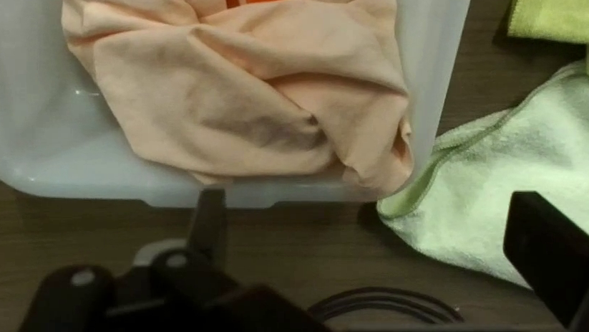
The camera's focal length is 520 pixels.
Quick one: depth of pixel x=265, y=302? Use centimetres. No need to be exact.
10 centimetres.

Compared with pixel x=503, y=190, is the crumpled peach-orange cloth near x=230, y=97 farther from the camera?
No.

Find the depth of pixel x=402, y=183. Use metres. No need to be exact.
0.33 metres.

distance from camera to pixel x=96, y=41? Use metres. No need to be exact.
0.31 metres.

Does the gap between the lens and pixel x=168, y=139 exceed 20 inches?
No.

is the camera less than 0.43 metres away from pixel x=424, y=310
No.

